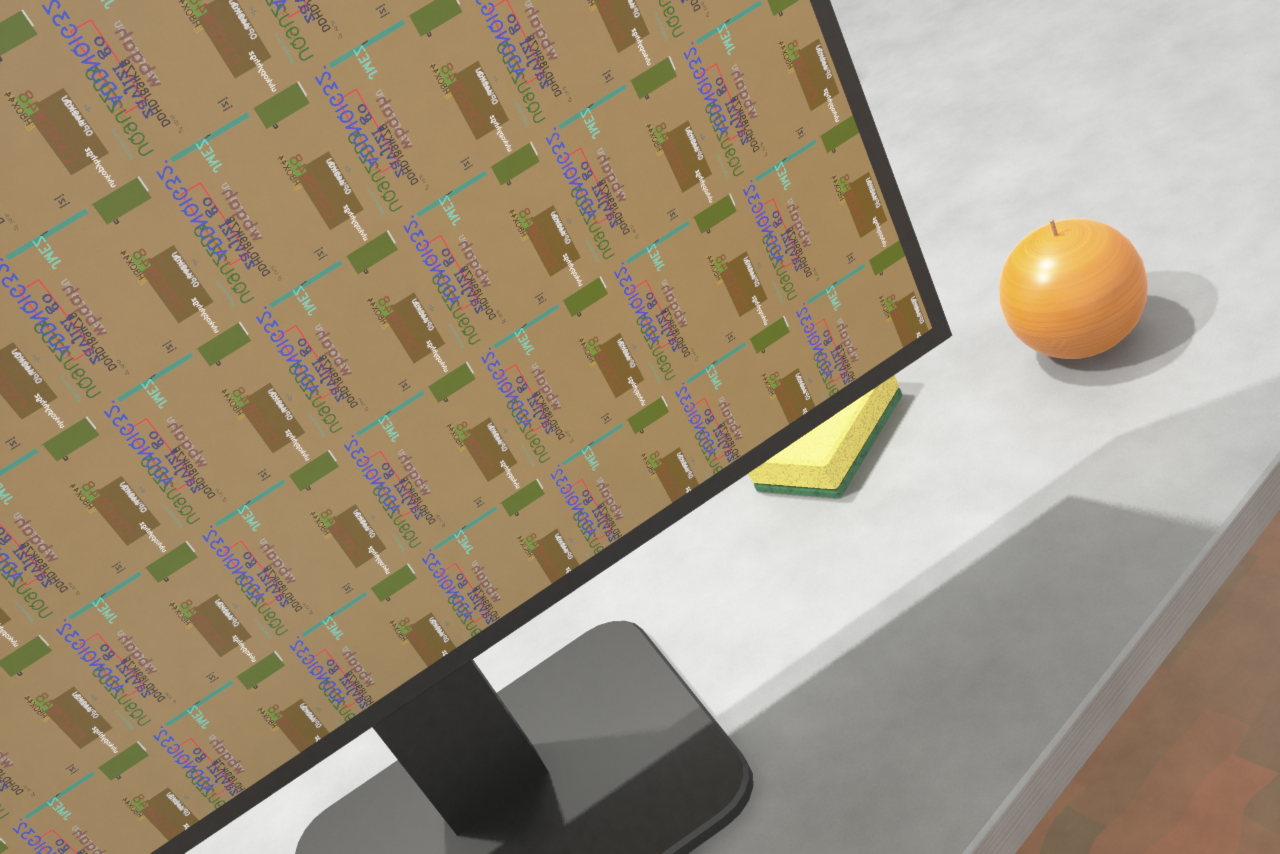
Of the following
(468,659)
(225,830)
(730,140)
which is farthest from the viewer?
(225,830)

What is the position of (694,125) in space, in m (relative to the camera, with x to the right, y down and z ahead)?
(0.023, -0.128, 0.621)

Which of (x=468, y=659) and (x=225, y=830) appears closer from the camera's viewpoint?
(x=468, y=659)

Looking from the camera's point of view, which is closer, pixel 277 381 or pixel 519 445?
pixel 277 381

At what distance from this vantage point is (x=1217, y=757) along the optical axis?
5.327 feet

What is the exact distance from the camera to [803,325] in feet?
2.24

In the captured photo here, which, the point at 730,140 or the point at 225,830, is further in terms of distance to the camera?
the point at 225,830

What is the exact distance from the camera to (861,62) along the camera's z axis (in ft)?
4.13

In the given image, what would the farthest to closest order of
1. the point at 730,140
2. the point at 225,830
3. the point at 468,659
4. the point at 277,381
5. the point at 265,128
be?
1. the point at 225,830
2. the point at 468,659
3. the point at 730,140
4. the point at 277,381
5. the point at 265,128

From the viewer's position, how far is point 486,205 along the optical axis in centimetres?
59.7

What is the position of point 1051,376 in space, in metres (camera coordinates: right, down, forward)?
(0.234, -0.029, 0.832)

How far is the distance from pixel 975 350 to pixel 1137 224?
0.14m

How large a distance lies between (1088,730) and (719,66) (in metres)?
0.34

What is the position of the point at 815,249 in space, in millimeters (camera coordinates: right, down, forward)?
(80, -81, 670)

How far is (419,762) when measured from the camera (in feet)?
2.31

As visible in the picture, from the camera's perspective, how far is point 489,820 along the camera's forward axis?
2.398 ft

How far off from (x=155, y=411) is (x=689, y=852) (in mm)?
309

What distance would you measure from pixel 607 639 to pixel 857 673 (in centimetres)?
14.8

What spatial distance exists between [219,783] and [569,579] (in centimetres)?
18.1

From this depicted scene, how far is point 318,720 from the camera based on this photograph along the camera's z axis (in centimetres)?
66.1

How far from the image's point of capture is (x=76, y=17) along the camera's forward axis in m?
0.51

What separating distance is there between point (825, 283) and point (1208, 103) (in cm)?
45.1

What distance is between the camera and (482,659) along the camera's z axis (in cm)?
84.7
